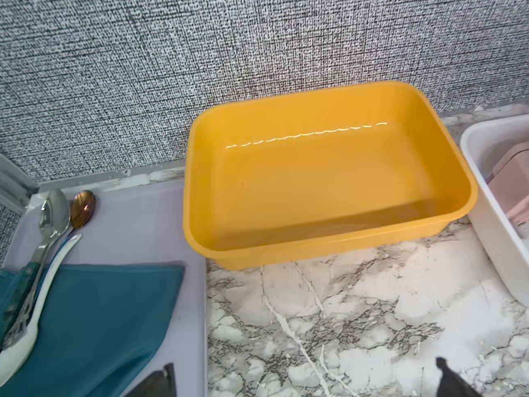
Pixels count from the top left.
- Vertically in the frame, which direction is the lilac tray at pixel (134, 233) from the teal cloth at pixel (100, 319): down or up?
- Up
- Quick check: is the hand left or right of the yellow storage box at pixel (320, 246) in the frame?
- Left
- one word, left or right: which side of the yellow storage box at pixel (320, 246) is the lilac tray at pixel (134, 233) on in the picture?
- Left
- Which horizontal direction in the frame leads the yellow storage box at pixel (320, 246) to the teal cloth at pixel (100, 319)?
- Left
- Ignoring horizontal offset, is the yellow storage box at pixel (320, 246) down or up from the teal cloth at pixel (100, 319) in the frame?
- Up
